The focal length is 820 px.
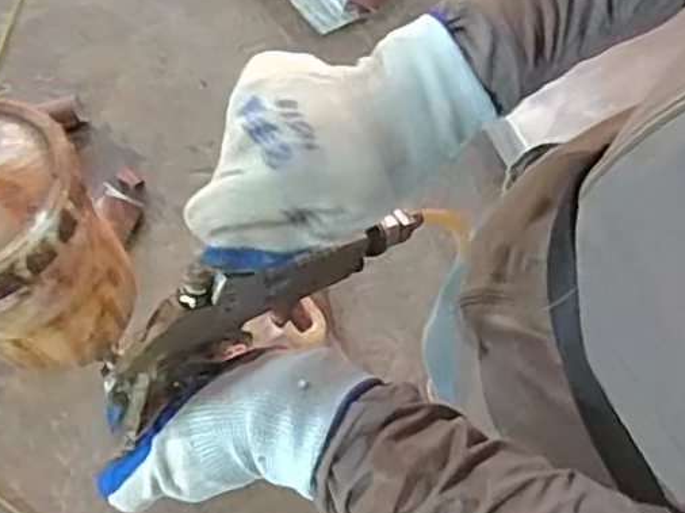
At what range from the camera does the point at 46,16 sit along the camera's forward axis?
158.9cm

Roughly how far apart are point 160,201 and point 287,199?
121.4 cm

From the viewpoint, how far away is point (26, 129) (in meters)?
0.322

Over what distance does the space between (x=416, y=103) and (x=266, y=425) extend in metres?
0.157

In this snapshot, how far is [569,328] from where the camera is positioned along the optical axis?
0.395 meters

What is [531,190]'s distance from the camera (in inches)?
17.73

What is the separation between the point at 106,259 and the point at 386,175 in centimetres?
12.7

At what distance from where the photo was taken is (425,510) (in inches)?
13.31

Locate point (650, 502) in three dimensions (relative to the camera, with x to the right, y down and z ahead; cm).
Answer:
(13.4, 10.8, 36.2)

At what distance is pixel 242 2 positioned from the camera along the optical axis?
163.6cm

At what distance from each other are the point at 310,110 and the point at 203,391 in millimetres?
137

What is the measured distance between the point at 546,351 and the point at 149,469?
7.68 inches

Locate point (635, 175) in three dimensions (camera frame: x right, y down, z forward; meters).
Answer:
(0.094, -0.026, 0.267)

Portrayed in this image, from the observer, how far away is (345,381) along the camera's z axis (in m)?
0.377

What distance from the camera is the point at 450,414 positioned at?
38.1 cm

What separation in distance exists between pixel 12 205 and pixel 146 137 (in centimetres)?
130.4

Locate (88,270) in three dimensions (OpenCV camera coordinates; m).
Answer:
(-0.106, 0.006, 0.342)

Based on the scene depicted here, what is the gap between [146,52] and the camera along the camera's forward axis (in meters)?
1.604
